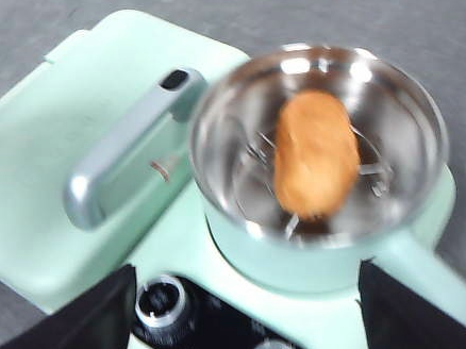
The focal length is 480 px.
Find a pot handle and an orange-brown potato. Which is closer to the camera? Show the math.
Pot handle: pixel (411, 263), depth ≈ 26.6 cm
Orange-brown potato: pixel (316, 144), depth ≈ 29.4 cm
Depths: 26.6 < 29.4
Closer: pot handle
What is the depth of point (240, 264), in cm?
31.9
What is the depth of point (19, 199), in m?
0.343
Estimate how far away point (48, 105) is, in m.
0.396
